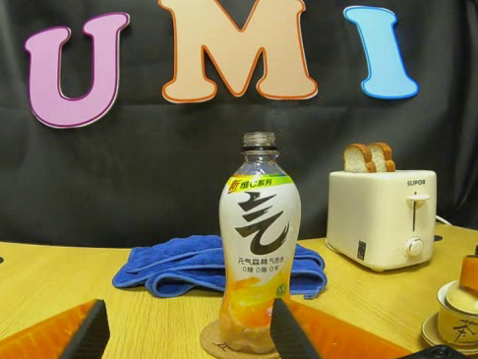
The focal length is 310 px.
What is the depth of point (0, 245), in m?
0.584
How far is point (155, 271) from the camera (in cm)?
38.5
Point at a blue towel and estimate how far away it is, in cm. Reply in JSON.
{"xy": [176, 266], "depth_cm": 40.0}
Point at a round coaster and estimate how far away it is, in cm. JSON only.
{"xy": [215, 346], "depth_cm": 23.2}
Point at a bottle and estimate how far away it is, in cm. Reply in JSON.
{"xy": [259, 202], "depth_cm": 21.7}
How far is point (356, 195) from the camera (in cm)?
46.1
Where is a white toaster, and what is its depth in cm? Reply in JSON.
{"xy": [382, 204], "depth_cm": 40.8}
